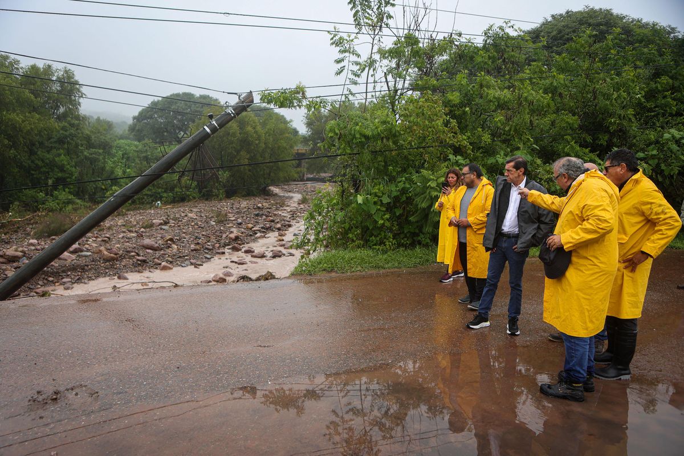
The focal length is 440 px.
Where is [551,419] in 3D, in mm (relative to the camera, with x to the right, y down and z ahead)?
(1578, 1441, 3334)

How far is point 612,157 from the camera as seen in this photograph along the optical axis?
13.0 ft

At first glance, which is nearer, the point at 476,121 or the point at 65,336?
the point at 65,336

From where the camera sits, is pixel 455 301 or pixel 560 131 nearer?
pixel 455 301

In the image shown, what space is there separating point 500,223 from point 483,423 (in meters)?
2.24

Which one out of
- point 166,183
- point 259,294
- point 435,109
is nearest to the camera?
point 259,294

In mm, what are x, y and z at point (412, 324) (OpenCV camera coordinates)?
(856, 1168, 5379)

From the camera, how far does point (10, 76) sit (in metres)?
26.1

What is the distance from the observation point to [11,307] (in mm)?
6156

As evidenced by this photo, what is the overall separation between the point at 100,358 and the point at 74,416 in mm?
1109

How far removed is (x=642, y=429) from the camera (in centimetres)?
321

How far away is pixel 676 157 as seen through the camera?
10.7m

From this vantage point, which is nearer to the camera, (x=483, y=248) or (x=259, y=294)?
(x=483, y=248)

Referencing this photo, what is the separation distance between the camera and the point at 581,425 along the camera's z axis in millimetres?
3256

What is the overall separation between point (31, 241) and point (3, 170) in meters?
12.3

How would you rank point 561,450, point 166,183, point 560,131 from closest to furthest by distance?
point 561,450, point 560,131, point 166,183

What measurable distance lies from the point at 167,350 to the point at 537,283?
568 cm

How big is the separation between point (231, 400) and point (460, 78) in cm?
963

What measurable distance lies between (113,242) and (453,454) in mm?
17090

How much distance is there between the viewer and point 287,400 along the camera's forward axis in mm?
3645

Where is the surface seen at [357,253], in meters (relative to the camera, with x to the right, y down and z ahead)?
(0.30, 0.51, 8.73)

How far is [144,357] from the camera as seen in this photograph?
4473 millimetres

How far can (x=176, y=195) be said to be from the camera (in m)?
34.0
